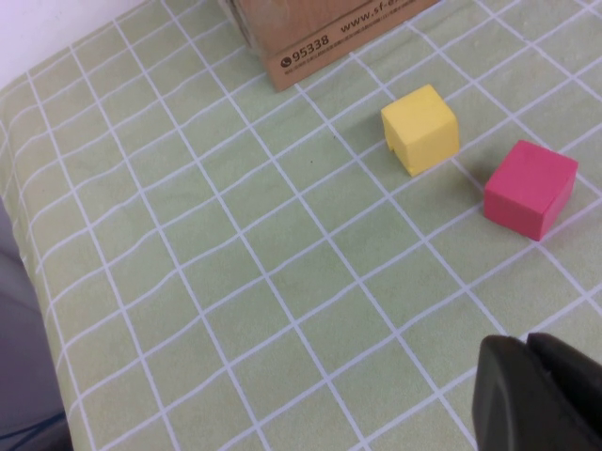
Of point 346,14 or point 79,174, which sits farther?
point 79,174

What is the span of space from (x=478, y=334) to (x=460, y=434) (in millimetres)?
54

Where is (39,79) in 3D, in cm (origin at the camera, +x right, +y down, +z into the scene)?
(-23.8, -14.2, 52.9)

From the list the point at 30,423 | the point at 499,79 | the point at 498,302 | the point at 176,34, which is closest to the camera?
the point at 498,302

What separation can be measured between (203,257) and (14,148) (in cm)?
23.0

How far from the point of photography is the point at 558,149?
0.351 m

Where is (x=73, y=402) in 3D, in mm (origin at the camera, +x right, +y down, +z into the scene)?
(-141, 108, 363)

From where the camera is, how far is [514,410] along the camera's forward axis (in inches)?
3.25

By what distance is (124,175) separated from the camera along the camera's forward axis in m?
0.440

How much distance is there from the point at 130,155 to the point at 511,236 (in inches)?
11.35

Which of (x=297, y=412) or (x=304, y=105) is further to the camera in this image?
(x=304, y=105)

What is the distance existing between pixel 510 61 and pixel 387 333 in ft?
0.688

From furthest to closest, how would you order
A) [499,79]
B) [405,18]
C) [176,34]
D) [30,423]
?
[30,423], [176,34], [405,18], [499,79]

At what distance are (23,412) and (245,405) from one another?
812mm

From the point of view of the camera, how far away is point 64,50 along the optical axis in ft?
1.770

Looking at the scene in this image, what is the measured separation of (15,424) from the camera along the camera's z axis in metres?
0.997

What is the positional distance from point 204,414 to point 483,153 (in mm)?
235

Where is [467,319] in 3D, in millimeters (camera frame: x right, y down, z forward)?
(95, 48, 316)

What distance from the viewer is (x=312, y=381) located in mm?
324

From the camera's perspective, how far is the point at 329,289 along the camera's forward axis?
0.348 m

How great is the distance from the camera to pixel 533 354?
3.94 inches

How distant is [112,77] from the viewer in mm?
501

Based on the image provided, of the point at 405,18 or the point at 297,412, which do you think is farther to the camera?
the point at 405,18
